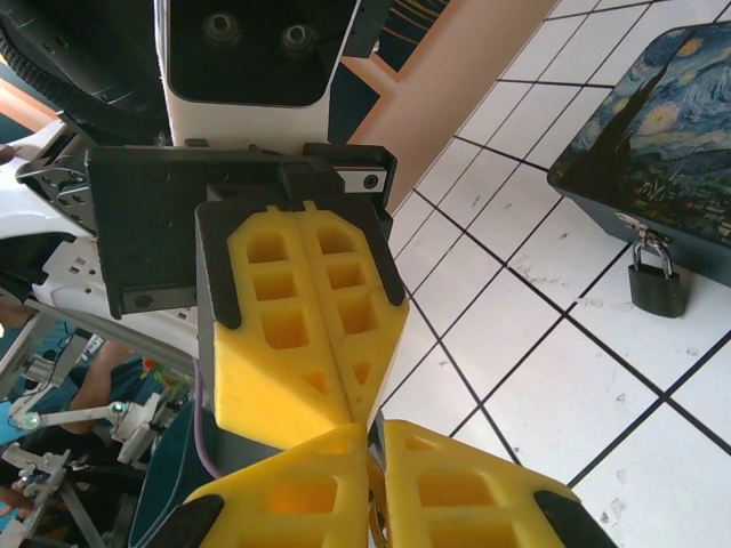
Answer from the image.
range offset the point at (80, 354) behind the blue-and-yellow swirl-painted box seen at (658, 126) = 61 cm
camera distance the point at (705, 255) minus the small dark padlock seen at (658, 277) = -4 cm
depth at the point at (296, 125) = 14 cm
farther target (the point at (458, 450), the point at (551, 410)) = the point at (551, 410)
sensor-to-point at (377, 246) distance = 13 cm
